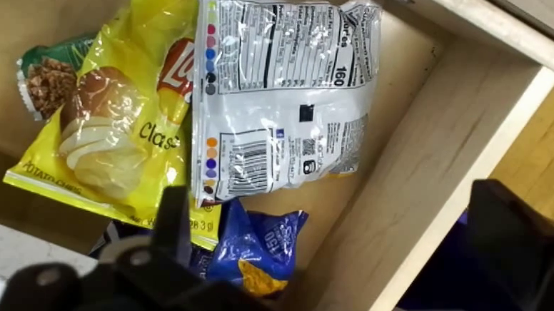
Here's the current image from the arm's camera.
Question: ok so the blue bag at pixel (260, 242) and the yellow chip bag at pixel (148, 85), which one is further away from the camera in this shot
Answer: blue bag

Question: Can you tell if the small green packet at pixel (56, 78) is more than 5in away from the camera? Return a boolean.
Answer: True

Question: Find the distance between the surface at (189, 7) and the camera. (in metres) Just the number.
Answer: 0.281

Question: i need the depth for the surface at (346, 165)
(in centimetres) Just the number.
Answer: 35.8

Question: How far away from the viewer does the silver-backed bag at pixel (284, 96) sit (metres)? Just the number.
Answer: 0.308

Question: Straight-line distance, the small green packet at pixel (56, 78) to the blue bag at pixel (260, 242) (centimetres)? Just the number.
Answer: 16.4

